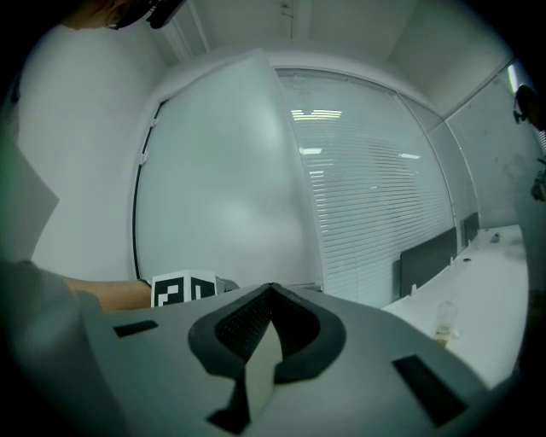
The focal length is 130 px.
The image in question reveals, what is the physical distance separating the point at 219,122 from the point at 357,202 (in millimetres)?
788

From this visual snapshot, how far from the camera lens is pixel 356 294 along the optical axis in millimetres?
444

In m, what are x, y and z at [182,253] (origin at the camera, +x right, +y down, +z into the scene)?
(-0.394, 0.150, 0.487)

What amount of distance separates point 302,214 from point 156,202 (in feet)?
2.321

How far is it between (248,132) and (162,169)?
499 millimetres

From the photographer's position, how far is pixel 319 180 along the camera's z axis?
501mm

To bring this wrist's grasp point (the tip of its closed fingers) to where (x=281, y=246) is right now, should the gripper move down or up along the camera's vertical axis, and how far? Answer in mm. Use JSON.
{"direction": "down", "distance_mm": 49}

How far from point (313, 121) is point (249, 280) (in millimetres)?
791

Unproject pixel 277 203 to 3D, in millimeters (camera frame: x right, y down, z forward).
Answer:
(18, -63, 506)

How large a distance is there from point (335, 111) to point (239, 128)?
542 millimetres

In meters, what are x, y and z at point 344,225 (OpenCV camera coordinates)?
(0.287, 0.025, 0.481)

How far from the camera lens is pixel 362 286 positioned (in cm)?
44.9

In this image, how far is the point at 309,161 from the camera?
0.510 meters

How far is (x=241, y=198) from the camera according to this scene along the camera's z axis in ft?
1.676

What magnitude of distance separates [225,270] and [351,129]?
0.918 m

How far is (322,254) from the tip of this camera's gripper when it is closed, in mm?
400

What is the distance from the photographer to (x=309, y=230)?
0.476 metres

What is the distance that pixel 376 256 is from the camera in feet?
1.524

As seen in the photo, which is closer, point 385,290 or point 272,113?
point 385,290

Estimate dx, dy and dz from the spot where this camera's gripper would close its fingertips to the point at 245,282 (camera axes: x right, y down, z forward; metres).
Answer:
(-0.102, 0.195, 0.362)

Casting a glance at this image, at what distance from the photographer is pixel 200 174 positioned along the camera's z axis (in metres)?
0.528

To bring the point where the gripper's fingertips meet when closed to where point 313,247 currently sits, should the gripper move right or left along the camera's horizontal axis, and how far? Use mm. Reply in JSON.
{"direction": "right", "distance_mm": 158}

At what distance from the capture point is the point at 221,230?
0.497 m
